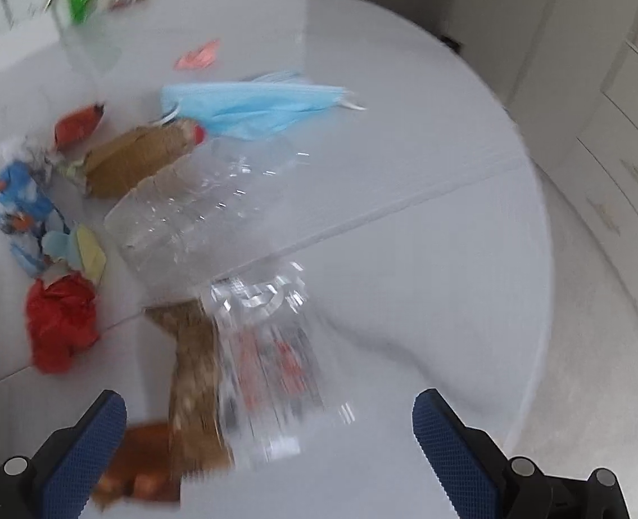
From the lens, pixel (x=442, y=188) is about 28.2cm away.
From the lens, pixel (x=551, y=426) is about 89.0cm away.
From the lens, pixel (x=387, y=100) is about 34.4cm away.
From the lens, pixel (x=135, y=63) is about 36.4cm away.
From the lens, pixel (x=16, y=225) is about 18.7cm away.
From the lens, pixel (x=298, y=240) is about 23.6cm away.
